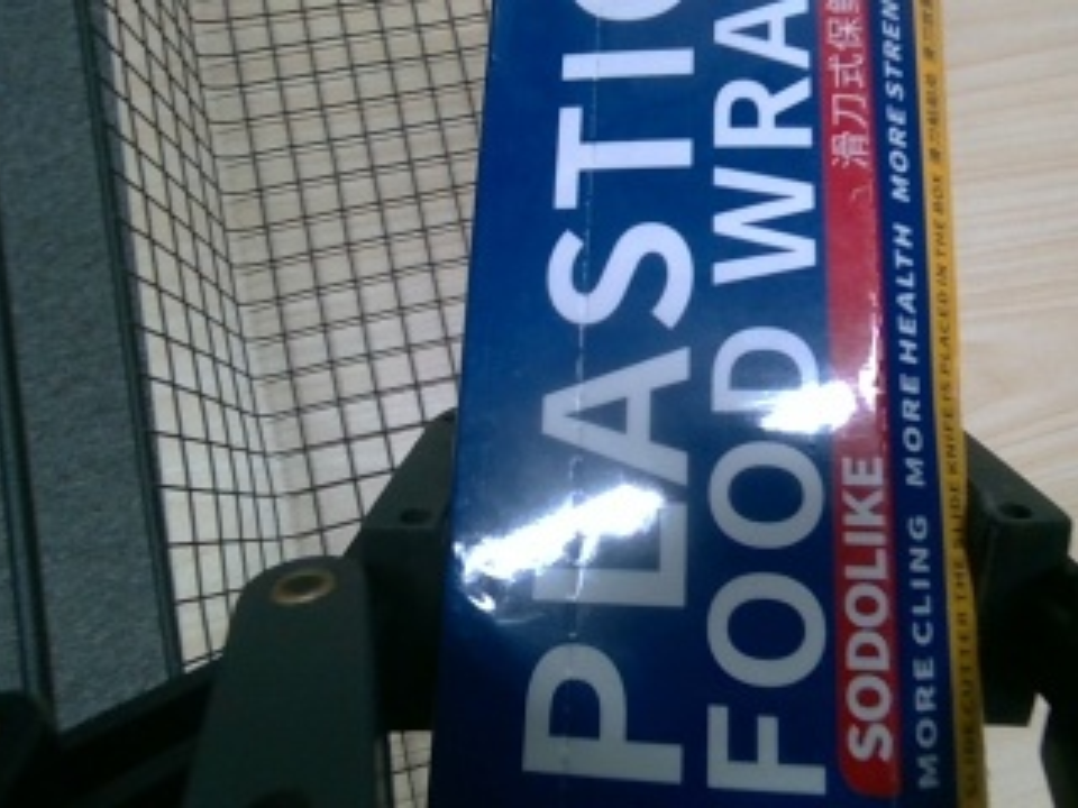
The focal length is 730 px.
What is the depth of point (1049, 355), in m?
0.268
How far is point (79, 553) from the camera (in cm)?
89.2
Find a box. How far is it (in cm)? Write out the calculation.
Position in the image: (692, 338)
Edge pixels: (459, 404), (955, 404)
Size in the image = 955 − 459 = 496 px
Actual size ≈ 5.0 cm
Depth = focal length × actual size / size in the image = 730 × 5.0 / 496 = 7.4 cm
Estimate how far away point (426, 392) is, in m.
0.246
